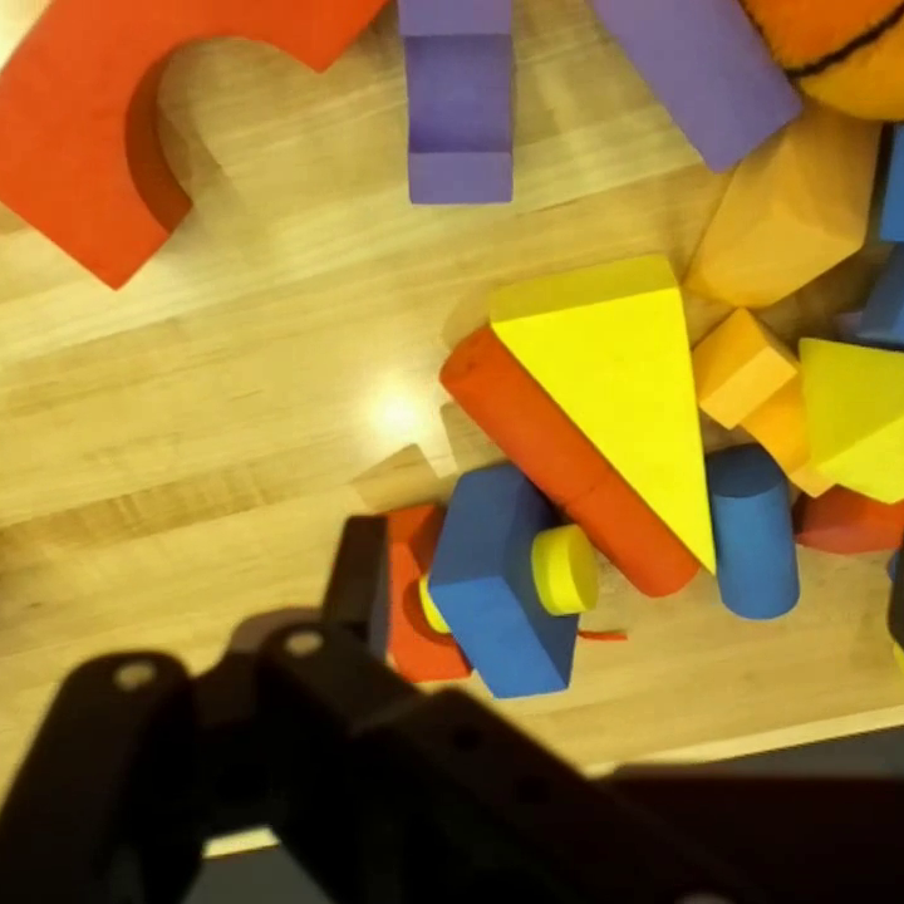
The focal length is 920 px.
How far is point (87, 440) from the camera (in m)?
0.437
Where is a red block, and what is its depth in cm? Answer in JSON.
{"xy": [569, 465], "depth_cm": 39.7}
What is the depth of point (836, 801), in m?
0.091
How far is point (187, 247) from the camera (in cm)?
38.1
